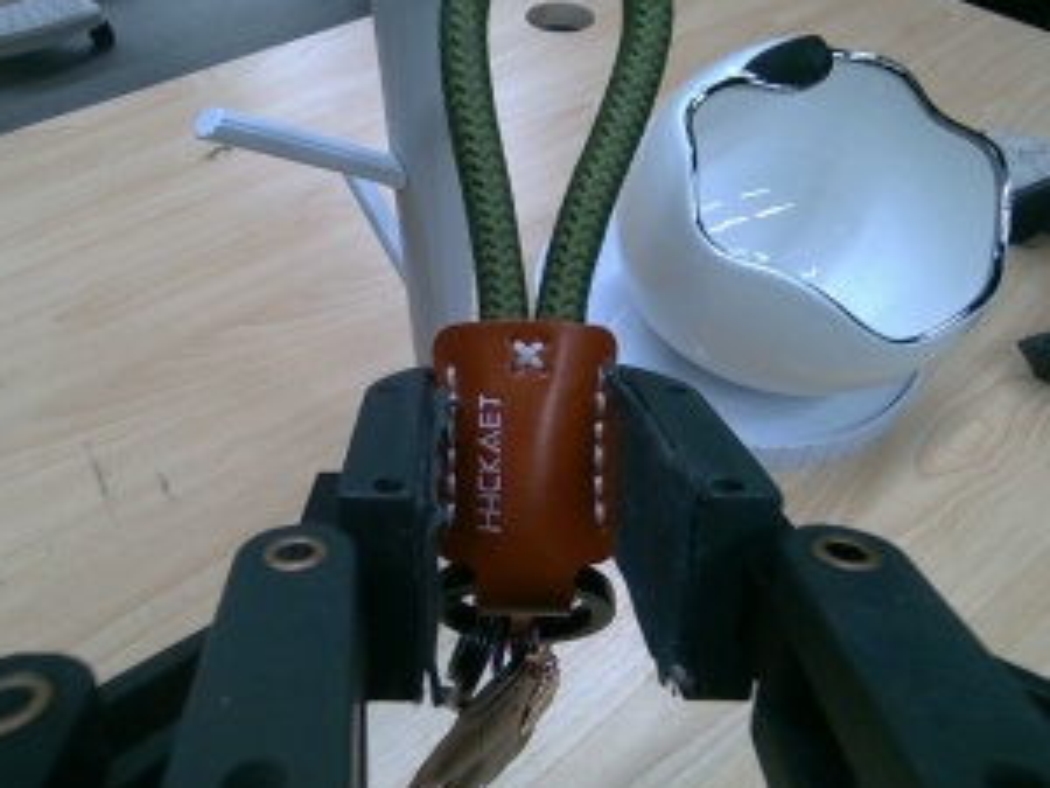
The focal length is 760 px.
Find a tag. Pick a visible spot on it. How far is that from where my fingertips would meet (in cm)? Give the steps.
Where the fingertips would meet: at (513, 439), depth ≈ 11.4 cm
Tag: at (526, 488), depth ≈ 9.4 cm
Ahead = object depth - fingertip depth = 9.4 - 11.4 = -2.0 cm
Right of the fingertips ≈ 0.0 cm
Down from the fingertips ≈ 0.5 cm
Straight-line distance = √(ahead² + right² + down²) = √((-2.0)² + 0.0² + 0.5²) = 2.1 cm
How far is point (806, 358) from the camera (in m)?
0.247
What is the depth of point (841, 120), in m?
0.298
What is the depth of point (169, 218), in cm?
39.8
